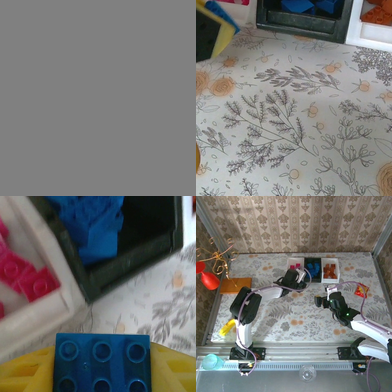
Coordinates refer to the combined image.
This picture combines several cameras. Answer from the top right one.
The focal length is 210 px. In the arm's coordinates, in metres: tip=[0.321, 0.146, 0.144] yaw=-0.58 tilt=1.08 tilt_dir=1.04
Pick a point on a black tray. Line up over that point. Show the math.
Black tray: pixel (304, 28)
Where the gripper would land: (315, 188)
Offset right in the image ≈ -0.003 m
Offset up in the image ≈ 0.176 m
Image right, in the arm's axes = (cos(yaw), sin(yaw)) = (cos(-0.58), sin(-0.58)) = (0.836, -0.548)
Image up, in the arm's axes = (-sin(yaw), cos(yaw)) = (0.548, 0.836)
Move = offset right · image right + offset up · image up = -0.003 · (0.836, -0.548) + 0.176 · (0.548, 0.836) = (0.094, 0.149) m
Goal = tip + move = (0.321, 0.146) + (0.094, 0.149) = (0.415, 0.295) m
Distance to move = √(0.094² + 0.149²) = 0.176 m
Lined up before moving (within 0.02 m)? 0.176 ≥ 0.02, so no
